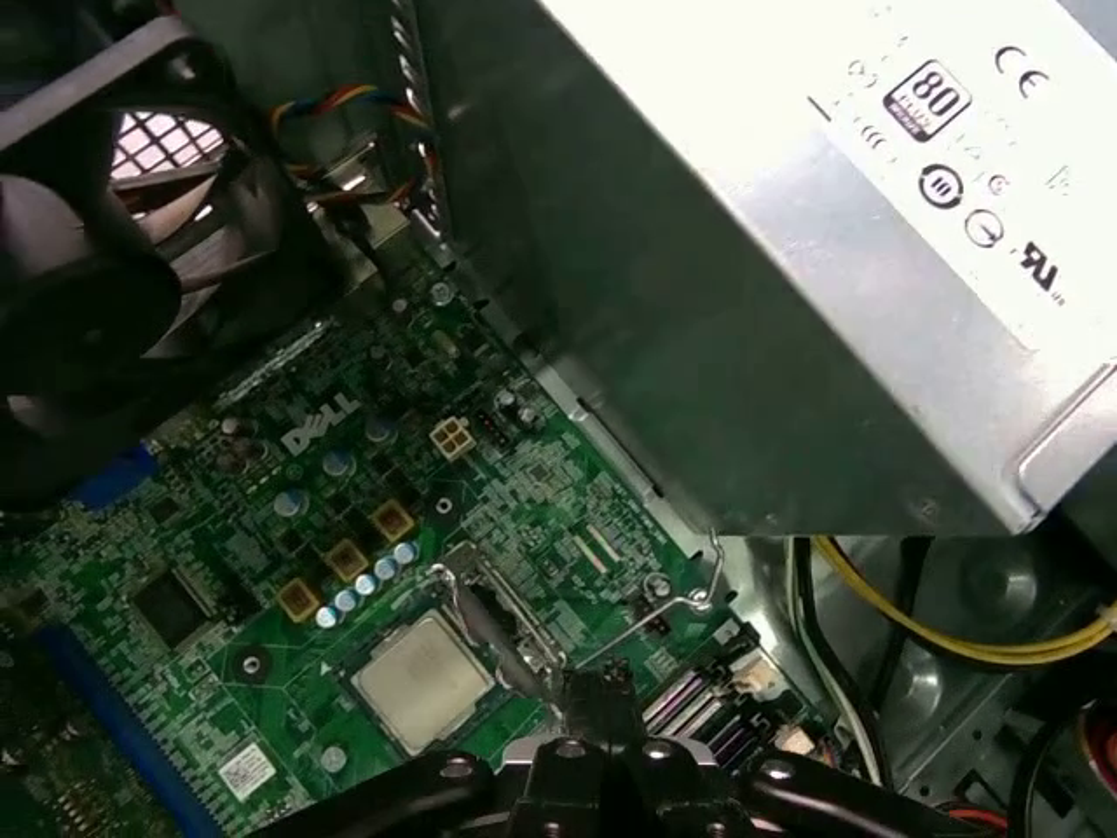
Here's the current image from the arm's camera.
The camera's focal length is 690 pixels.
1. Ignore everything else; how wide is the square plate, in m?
0.033
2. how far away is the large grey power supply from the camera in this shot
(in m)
0.092
